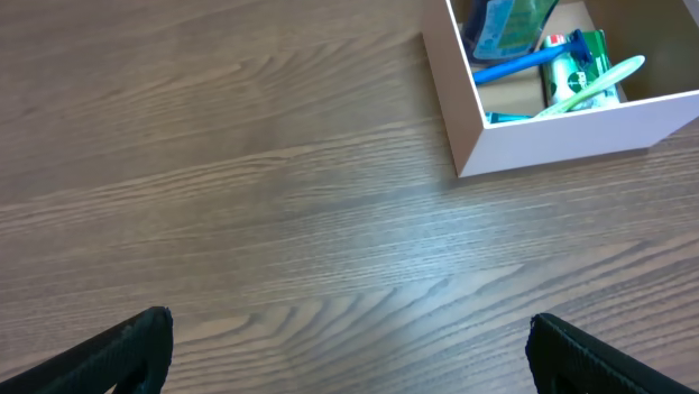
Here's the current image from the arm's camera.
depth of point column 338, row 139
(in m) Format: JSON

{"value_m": 0.382}

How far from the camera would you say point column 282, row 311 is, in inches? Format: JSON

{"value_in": 13.1}

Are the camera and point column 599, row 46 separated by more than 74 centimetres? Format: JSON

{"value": false}

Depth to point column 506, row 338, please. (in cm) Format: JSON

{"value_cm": 30.6}

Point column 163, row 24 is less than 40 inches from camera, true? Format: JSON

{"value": true}

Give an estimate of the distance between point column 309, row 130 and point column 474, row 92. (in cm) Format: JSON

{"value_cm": 18.1}

